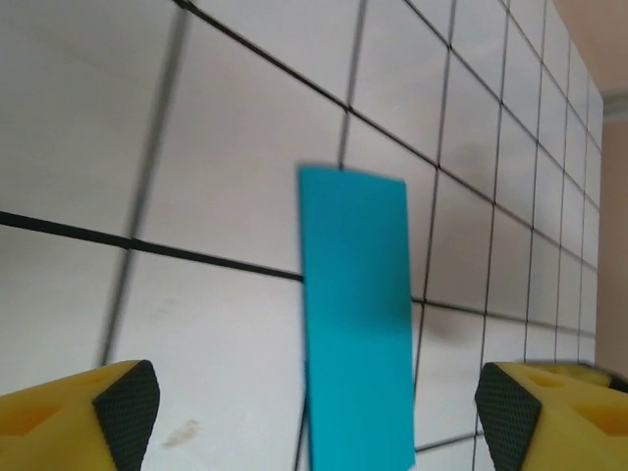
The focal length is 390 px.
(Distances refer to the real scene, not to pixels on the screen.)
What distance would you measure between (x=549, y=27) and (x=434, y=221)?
372 millimetres

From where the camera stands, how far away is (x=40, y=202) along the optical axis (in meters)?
0.124

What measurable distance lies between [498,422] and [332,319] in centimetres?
12.9

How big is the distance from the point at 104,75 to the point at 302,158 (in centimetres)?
9.4

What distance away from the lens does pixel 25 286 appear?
0.120 m

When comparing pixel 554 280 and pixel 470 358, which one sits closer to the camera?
pixel 470 358

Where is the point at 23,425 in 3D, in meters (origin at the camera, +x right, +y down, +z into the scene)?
(-0.054, 0.035, 0.072)

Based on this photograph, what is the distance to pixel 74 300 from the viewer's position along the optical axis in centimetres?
12.9

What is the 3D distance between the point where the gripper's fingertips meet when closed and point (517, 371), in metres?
0.044

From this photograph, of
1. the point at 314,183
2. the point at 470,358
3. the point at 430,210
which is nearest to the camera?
the point at 314,183

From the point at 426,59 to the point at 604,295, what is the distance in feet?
1.886

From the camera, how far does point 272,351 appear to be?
183 millimetres

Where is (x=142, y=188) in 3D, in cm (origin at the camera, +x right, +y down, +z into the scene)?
(-6.4, -1.8, 14.5)

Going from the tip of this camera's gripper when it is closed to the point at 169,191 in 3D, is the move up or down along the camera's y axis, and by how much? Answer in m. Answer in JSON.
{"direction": "up", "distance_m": 0.052}

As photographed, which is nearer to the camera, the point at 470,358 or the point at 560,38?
the point at 470,358

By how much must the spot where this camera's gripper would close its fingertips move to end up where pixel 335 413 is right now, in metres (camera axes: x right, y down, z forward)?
(0.011, 0.062, 0.117)

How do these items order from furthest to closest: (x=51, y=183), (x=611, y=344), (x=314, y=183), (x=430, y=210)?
(x=611, y=344) → (x=430, y=210) → (x=314, y=183) → (x=51, y=183)

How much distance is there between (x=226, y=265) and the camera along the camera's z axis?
0.168 m

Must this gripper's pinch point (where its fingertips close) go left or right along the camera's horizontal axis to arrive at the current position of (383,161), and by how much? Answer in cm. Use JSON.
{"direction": "right", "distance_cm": 4.3}

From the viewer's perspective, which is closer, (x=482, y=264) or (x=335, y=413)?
(x=335, y=413)

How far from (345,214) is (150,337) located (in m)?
0.120

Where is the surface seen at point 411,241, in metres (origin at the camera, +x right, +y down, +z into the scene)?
(0.067, 0.003, 0.263)

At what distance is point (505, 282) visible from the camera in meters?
0.369

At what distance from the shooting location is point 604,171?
68.2cm

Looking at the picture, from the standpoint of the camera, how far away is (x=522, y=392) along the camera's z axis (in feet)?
0.247

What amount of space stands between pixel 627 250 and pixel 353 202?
648mm

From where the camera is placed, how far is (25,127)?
0.121 metres
